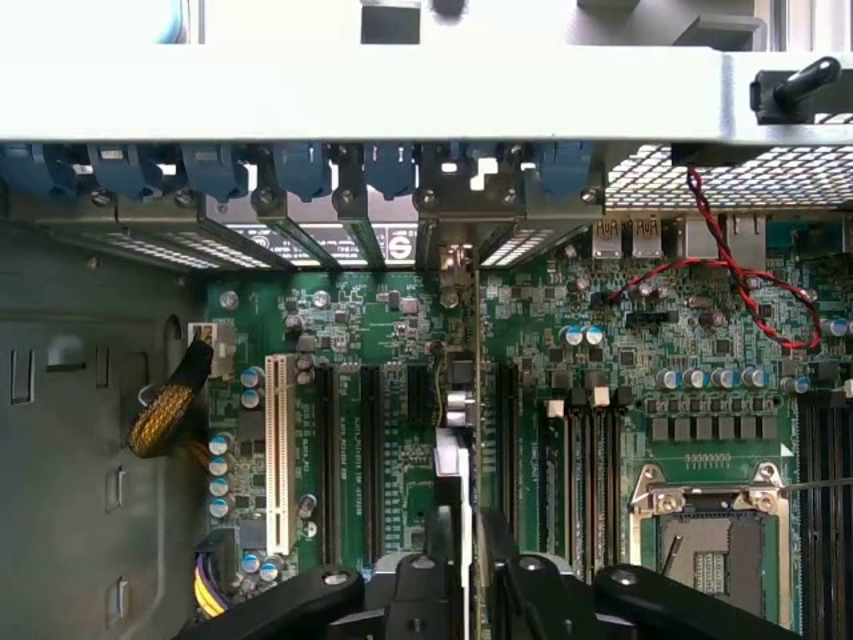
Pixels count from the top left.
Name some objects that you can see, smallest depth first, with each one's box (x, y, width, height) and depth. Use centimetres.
1. black toggle switch: [773, 56, 69, 55], 8.4 cm
2. blue plastic clip: [0, 144, 77, 55], 11.6 cm
3. blue plastic clip: [88, 144, 76, 56], 11.7 cm
4. blue plastic clip: [181, 144, 67, 59], 11.8 cm
5. blue plastic clip: [273, 143, 59, 60], 11.9 cm
6. blue plastic clip: [537, 143, 55, 54], 12.0 cm
7. blue plastic clip: [364, 143, 52, 58], 12.1 cm
8. black sleeved cable: [128, 340, 85, 117], 16.9 cm
9. green motherboard: [208, 248, 645, 383], 23.7 cm

